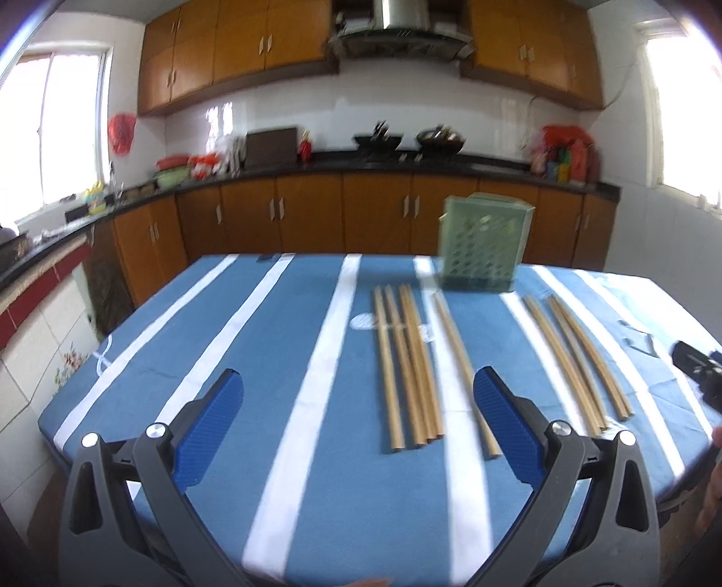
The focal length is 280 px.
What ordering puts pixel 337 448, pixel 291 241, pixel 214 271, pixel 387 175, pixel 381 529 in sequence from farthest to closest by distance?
pixel 291 241 → pixel 387 175 → pixel 214 271 → pixel 337 448 → pixel 381 529

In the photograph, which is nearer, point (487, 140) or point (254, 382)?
point (254, 382)

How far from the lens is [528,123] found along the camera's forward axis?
5.160 feet

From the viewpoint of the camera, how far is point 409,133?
68.74 inches

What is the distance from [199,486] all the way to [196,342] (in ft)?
0.642

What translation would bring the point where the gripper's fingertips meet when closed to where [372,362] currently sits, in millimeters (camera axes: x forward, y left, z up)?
(150, -13, -35)

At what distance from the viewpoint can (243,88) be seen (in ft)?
5.111

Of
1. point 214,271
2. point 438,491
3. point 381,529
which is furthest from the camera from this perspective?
point 214,271

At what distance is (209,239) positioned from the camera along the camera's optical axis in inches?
64.19

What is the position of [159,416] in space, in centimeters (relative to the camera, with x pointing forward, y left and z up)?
(19.6, 19.3, -11.7)

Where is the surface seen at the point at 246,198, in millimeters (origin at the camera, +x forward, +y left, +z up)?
(1486, 678, 571)

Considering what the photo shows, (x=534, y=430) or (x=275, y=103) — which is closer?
(x=534, y=430)

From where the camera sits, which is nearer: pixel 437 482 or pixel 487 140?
pixel 437 482

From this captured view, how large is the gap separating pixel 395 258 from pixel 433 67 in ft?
6.261

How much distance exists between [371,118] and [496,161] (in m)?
0.993

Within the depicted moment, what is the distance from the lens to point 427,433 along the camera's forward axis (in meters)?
0.199

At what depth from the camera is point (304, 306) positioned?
38.1 centimetres

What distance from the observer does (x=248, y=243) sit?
1.627 m

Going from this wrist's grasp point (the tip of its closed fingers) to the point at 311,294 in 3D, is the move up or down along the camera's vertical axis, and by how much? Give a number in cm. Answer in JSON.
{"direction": "up", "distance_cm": 3.6}

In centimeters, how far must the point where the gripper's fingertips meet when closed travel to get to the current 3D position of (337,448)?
10.6

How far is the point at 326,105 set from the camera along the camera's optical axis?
1.682 metres

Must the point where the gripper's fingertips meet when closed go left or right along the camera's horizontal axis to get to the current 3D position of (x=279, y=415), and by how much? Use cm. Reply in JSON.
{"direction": "left", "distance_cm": 7.1}

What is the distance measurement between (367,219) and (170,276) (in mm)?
1338

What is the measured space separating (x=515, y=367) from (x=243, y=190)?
1.632 meters

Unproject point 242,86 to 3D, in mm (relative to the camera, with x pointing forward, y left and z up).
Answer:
(1507, 890, 1561)

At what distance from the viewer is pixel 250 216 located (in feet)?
5.047

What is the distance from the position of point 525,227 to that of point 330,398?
35.4cm
